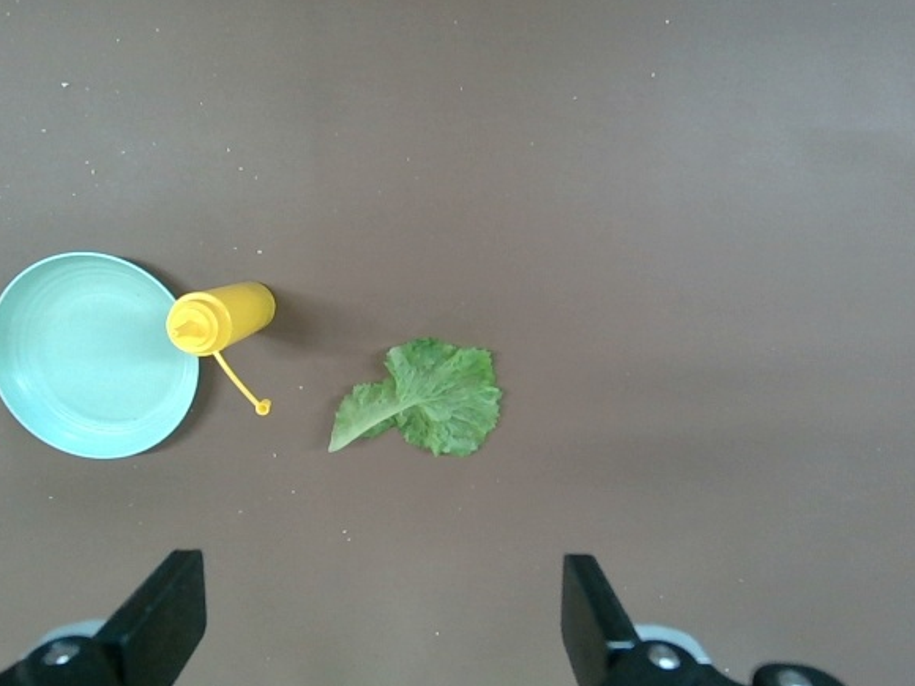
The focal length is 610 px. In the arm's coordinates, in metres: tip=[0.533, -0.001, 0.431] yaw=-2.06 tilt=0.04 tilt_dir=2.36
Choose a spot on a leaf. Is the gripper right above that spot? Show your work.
Leaf: at (442, 395)
Going straight down, the gripper lands at: (419, 340)
Offset right in the image: about 0.021 m
Offset up in the image: about -0.051 m
Image right, in the arm's axes = (cos(yaw), sin(yaw)) = (cos(-2.06), sin(-2.06)) = (-0.470, -0.883)
Image up, in the arm's axes = (-sin(yaw), cos(yaw)) = (0.883, -0.470)
Move = offset right * image right + offset up * image up = 0.021 * (-0.470, -0.883) + (-0.051) * (0.883, -0.470) = (-0.055, 0.005) m
Target = tip + move = (0.533, -0.001) + (-0.055, 0.005) = (0.478, 0.004) m
Distance to move = sqrt((-0.055)^2 + 0.005^2) = 0.055 m
Lined up (within 0.02 m)? 0.055 >= 0.02, so no
